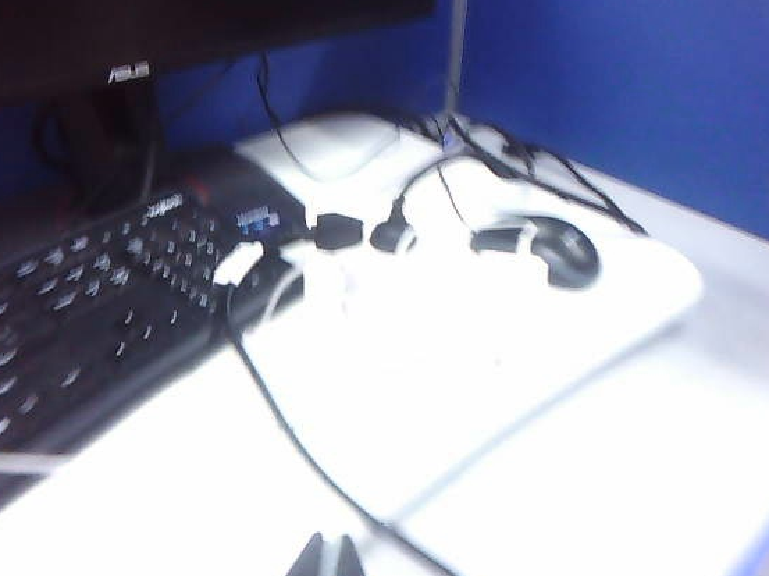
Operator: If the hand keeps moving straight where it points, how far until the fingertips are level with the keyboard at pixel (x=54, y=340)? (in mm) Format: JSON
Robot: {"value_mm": 250}
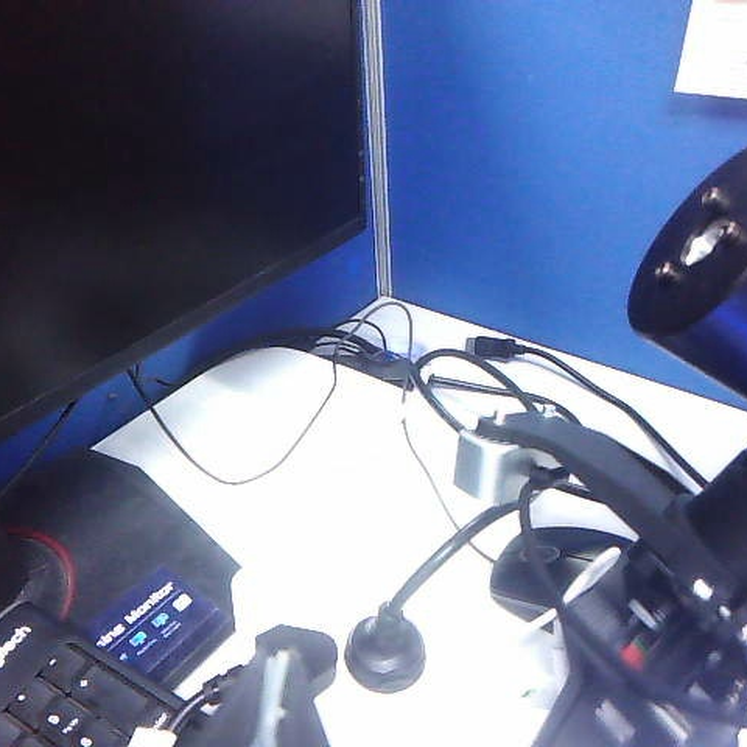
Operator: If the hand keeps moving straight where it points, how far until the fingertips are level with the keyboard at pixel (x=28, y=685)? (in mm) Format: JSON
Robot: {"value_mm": 152}
